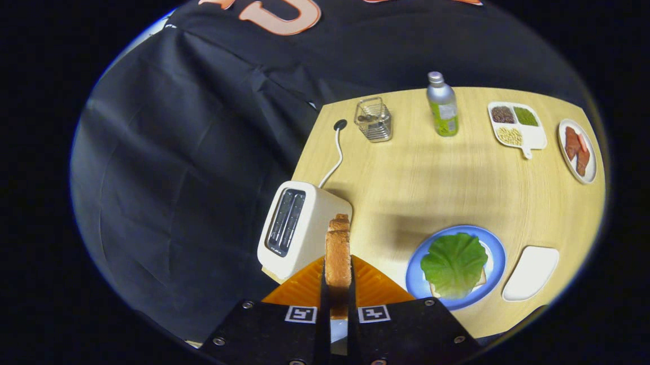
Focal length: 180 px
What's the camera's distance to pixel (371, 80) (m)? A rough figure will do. 0.66m.
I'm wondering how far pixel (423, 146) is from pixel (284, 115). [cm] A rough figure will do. 81cm.
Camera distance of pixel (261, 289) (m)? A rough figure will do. 0.77m.
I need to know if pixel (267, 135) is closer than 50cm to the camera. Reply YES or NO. NO.
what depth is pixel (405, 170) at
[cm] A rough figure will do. 43cm.
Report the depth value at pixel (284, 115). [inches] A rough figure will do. 38in.
